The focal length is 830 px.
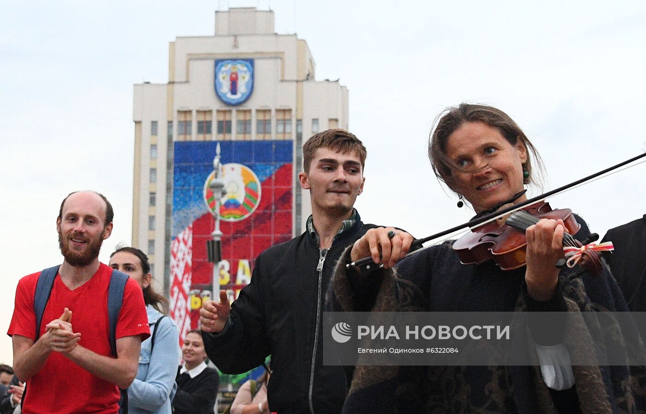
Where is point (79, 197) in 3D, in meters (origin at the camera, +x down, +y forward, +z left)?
(-0.04, 3.71, 1.09)

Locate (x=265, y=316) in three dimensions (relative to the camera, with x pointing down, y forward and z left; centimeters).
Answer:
(44, 333, 23)

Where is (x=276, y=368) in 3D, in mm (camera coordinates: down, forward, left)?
(609, 3135, 175)

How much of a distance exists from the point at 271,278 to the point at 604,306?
5.49 ft

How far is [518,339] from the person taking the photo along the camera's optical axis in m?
1.93

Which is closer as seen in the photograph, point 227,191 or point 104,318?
point 104,318

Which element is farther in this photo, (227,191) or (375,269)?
(227,191)

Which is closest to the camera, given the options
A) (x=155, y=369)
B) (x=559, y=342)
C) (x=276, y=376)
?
(x=559, y=342)

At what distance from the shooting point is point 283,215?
174ft

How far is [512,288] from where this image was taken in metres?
2.05

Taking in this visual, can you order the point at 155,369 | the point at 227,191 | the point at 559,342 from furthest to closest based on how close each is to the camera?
the point at 227,191, the point at 155,369, the point at 559,342

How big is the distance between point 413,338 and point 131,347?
5.81 ft

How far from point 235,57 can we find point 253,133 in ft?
17.7

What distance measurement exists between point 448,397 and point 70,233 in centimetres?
215

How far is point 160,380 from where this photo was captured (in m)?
4.18

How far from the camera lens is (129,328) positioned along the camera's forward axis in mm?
3529

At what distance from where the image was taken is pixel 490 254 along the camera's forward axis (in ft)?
6.91

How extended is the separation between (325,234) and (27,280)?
1335 mm

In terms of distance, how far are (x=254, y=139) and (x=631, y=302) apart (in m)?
52.3

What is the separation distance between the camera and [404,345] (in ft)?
6.84

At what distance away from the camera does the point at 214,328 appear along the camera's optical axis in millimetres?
3182

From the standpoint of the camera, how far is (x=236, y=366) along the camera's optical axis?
332 centimetres

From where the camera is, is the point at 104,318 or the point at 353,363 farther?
the point at 104,318
